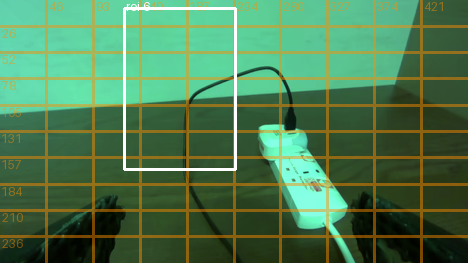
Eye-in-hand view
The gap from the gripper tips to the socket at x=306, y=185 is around 0.229 m.
